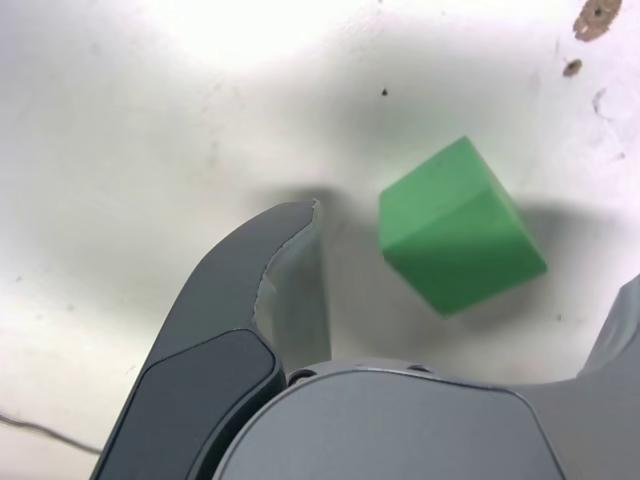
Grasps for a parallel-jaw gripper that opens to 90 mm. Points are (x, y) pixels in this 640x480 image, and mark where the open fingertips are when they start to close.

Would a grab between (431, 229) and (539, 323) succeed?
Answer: No

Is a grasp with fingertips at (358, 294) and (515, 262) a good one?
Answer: No

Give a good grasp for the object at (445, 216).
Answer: [[361, 230], [540, 172]]

